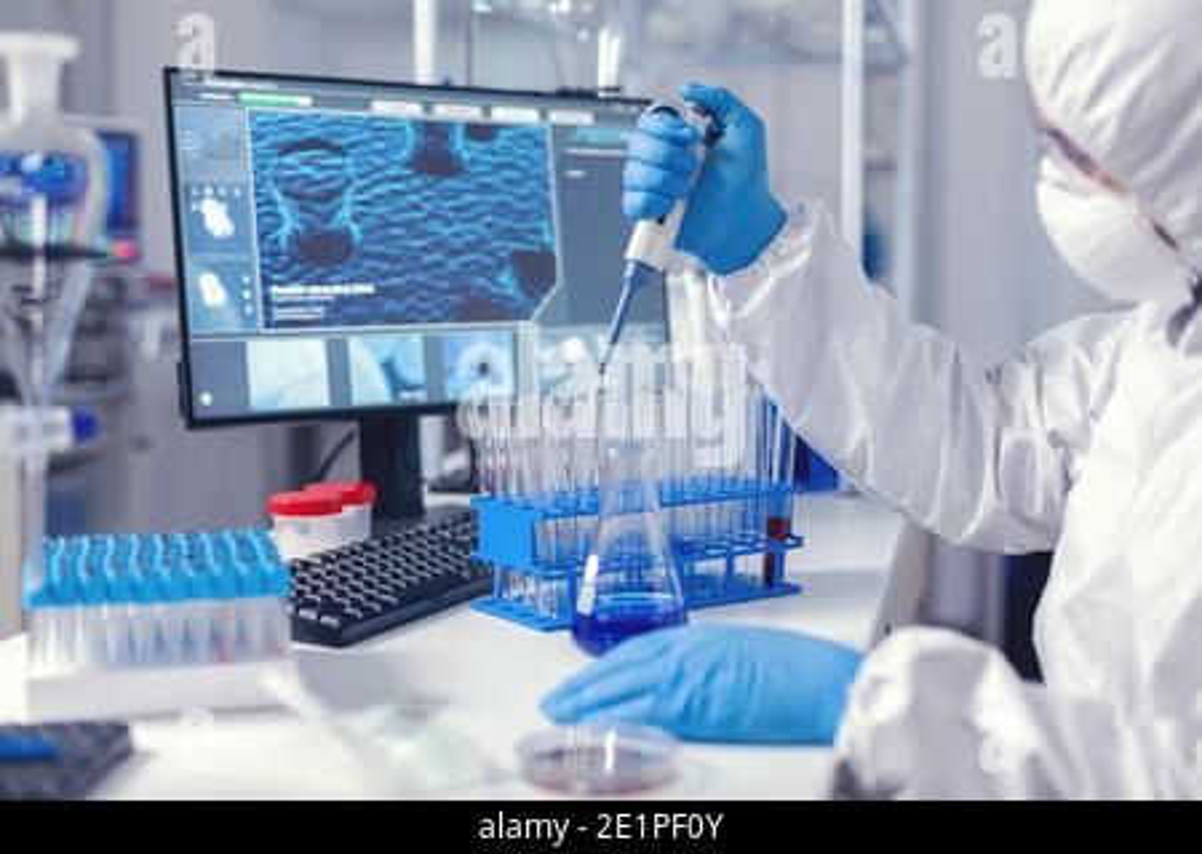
How broad is the computer monitor, in cm?
=> About 45 centimeters
How broad is the automatic pipette at (655, 230), in cm?
=> About 4 centimeters
Estimate depth: the black keyboard at (385, 583). Use cm.
=> About 191 centimeters
Quick one: the automatic pipette at (655, 230) or the blue latex glove at (717, 687), which is farther out from the camera?
=> The automatic pipette
